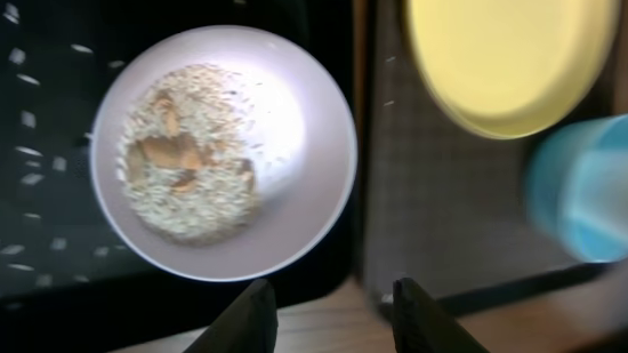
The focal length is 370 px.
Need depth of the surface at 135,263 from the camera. Around 21.2 cm.
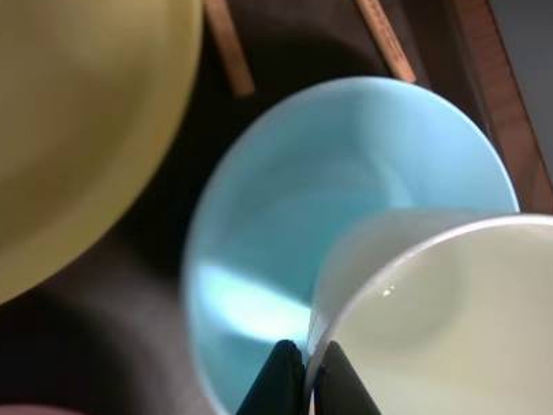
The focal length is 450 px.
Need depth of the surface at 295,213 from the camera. Around 15.9 cm.
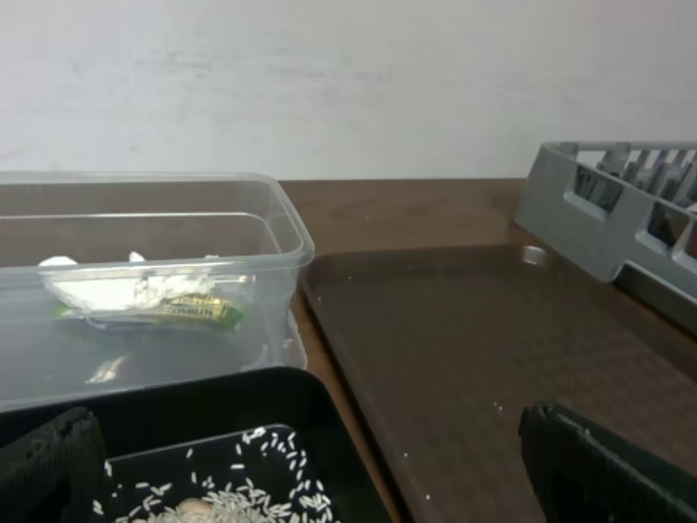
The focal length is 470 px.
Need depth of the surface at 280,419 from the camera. Around 28.4 cm.
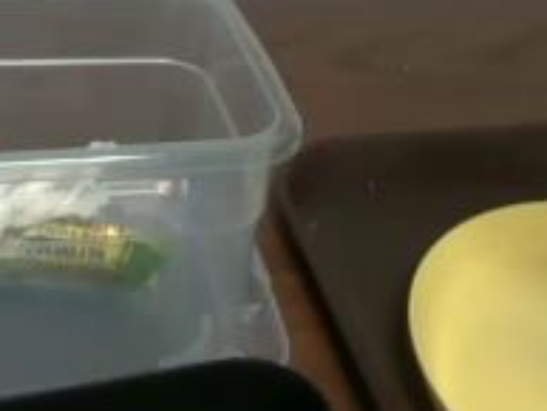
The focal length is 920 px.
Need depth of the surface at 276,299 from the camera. Around 35.7 cm.
